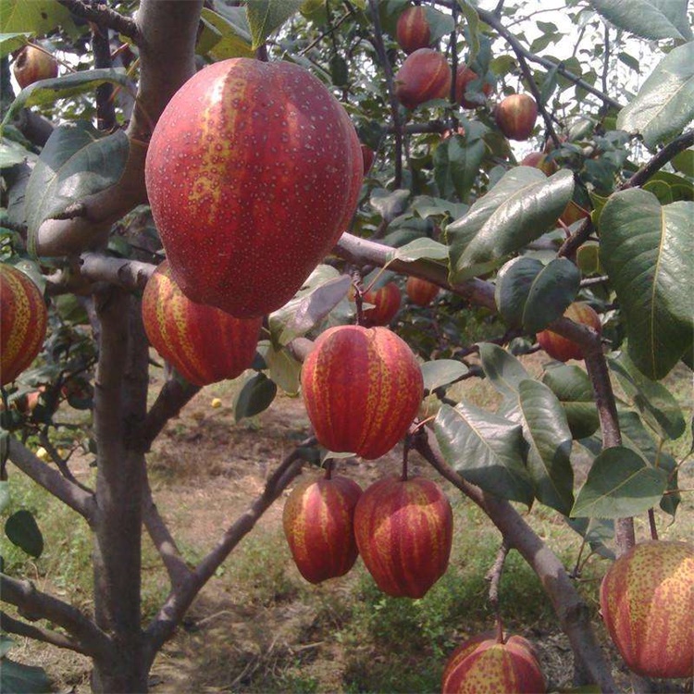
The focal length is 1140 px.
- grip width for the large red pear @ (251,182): 9.3 cm
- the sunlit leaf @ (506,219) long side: 8.7 cm
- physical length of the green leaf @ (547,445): 8.5 cm
